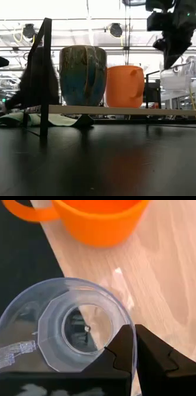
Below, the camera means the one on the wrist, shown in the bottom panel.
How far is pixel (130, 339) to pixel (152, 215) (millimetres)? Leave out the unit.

174

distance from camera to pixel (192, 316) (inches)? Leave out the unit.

8.3

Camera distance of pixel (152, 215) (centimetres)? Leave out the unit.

20.8

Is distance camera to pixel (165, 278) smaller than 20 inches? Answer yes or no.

Yes.

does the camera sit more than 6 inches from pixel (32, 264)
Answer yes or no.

Yes.

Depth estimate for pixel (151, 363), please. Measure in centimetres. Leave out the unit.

6.8

